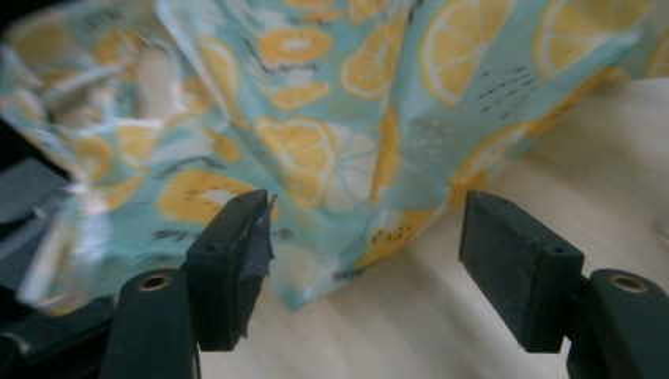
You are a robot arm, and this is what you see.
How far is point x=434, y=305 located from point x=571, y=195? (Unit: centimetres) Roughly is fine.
7

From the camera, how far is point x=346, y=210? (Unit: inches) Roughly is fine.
6

